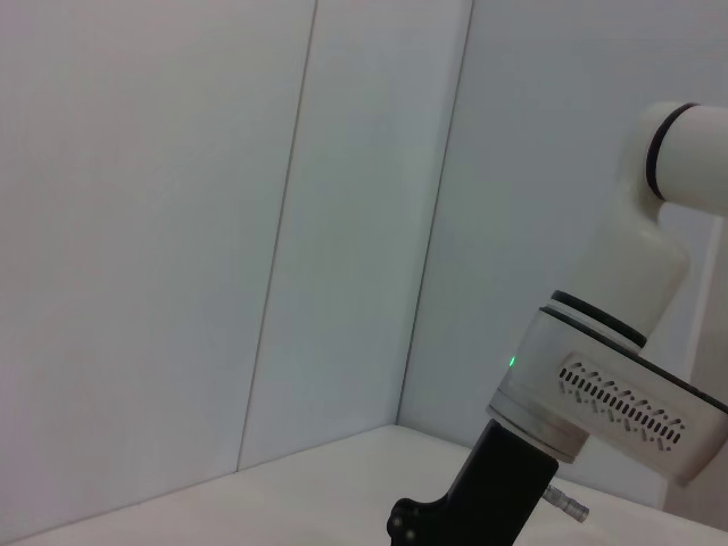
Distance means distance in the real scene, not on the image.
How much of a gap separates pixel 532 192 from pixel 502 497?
66.2 cm

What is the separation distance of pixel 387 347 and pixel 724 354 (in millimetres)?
651

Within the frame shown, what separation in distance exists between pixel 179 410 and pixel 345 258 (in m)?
0.31

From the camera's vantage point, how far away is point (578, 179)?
998mm

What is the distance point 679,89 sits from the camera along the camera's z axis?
3.075ft

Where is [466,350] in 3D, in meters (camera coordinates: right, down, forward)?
(0.170, 0.116, 1.072)

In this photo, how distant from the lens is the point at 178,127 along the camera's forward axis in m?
0.61

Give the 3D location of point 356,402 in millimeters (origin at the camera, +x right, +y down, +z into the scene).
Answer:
(-1, 181, 992)

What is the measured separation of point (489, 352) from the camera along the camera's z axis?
105.4 cm

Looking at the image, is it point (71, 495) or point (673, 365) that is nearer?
point (71, 495)

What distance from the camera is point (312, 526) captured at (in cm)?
68.1

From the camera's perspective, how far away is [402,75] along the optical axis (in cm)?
94.0

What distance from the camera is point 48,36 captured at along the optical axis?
0.49 metres

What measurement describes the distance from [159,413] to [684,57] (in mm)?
802

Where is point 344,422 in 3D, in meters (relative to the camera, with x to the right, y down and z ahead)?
(-0.018, 0.205, 0.972)

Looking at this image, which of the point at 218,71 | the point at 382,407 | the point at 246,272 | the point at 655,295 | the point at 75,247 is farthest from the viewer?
the point at 382,407

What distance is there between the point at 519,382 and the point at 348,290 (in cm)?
49.2

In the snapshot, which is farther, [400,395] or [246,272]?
[400,395]

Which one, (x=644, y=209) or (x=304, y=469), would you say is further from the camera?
(x=304, y=469)

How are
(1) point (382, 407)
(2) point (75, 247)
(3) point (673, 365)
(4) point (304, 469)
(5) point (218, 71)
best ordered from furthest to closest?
(1) point (382, 407) → (3) point (673, 365) → (4) point (304, 469) → (5) point (218, 71) → (2) point (75, 247)

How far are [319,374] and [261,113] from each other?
1.155 feet

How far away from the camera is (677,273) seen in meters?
0.44

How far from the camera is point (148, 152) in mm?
582
